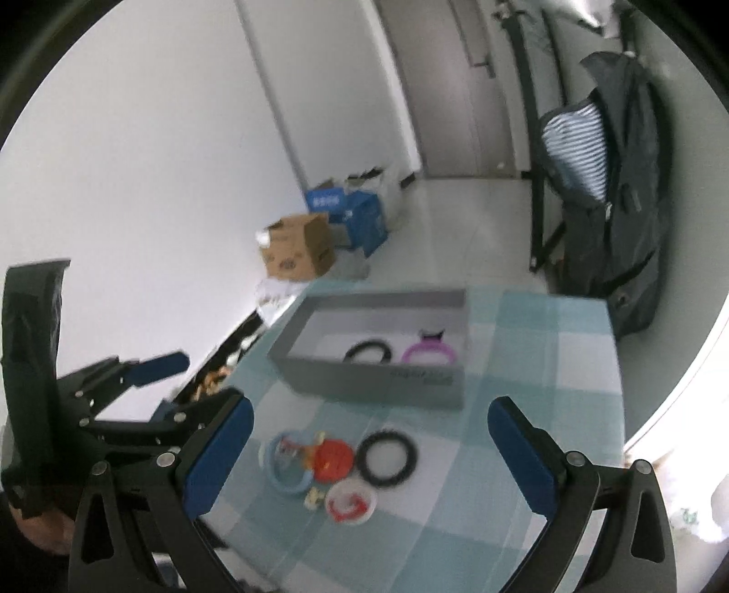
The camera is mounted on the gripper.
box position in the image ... (377, 388)
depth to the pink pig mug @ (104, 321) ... Not in view.
